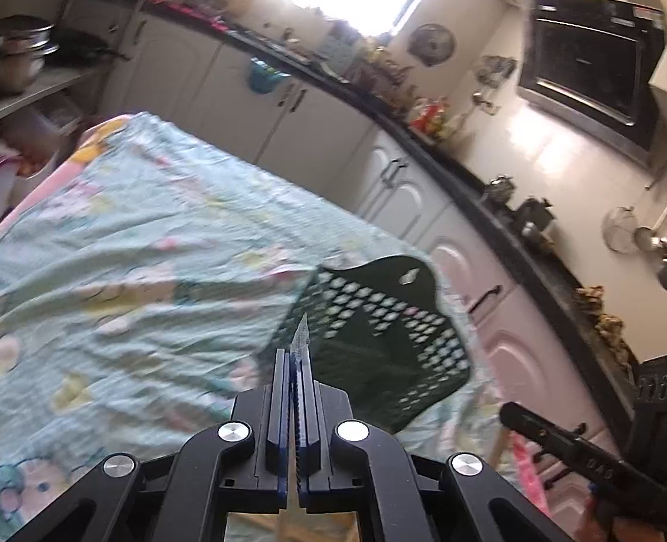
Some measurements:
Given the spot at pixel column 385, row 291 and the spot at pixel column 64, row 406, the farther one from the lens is the spot at pixel column 385, row 291.
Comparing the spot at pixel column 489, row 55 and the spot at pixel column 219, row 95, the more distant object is the spot at pixel column 489, row 55.
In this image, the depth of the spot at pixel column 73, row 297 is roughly 26 cm.
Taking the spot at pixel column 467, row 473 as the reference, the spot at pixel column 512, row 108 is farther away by 159 cm.
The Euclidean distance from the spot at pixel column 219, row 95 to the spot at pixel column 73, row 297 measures 149 cm.
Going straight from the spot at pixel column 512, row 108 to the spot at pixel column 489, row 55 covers 57 cm.
